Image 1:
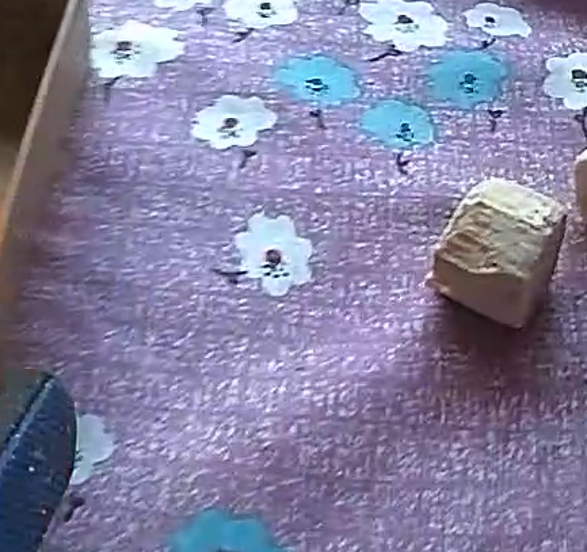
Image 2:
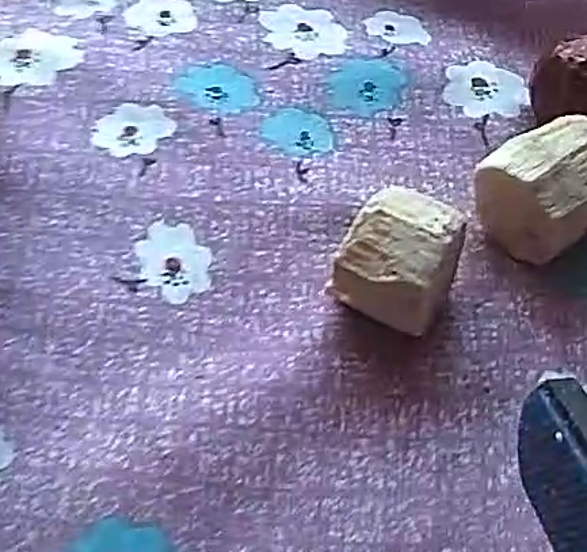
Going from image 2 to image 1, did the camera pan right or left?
left
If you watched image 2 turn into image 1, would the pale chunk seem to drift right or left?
right
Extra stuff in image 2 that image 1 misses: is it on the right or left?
right
